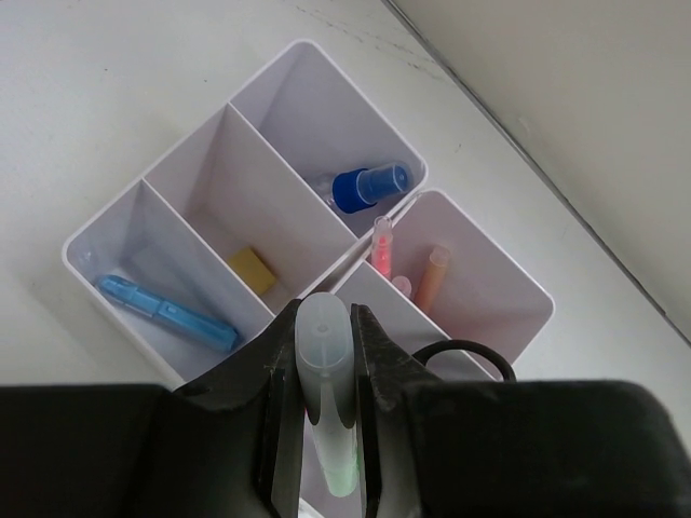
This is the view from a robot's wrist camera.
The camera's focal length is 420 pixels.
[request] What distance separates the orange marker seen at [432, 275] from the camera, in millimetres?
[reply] 240 millimetres.
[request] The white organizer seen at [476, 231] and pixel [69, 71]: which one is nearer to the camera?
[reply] The white organizer seen at [476, 231].
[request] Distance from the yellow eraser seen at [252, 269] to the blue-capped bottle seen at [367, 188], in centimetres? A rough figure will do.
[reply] 11 centimetres.
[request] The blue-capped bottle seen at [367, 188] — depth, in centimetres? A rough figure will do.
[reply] 22 centimetres.
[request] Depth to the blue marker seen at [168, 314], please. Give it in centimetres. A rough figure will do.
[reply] 25 centimetres.
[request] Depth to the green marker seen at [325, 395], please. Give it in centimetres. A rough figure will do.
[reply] 11 centimetres.
